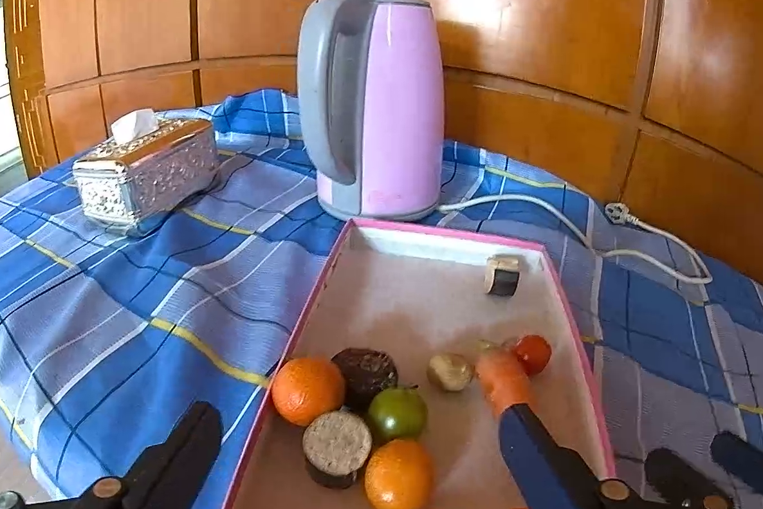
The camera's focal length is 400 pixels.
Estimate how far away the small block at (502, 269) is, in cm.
33.5
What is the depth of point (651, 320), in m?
0.314
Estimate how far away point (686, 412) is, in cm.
22.8
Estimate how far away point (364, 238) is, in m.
0.368
